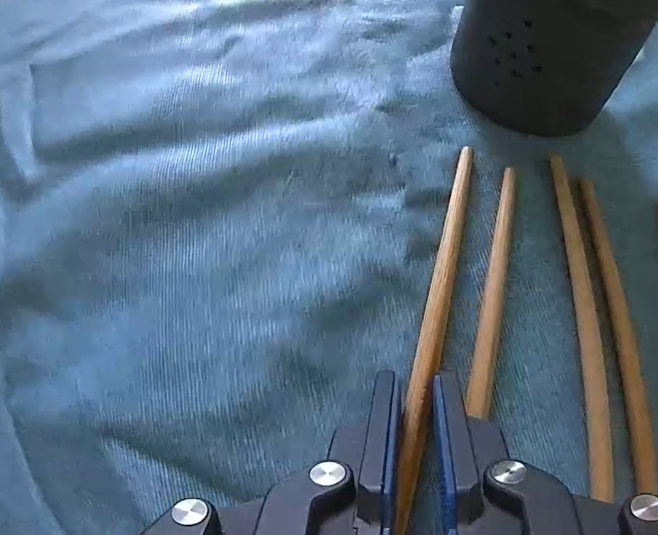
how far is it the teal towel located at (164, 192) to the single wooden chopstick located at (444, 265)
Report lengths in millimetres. I'd say 106 millimetres.
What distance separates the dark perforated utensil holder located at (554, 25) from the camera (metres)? 0.12 metres.
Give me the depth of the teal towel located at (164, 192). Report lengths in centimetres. About 16 centimetres.
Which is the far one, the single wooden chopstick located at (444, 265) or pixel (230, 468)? It's the single wooden chopstick located at (444, 265).
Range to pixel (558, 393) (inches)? It's roughly 5 inches from the lens.
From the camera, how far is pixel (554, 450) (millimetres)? It's about 117 millimetres away.
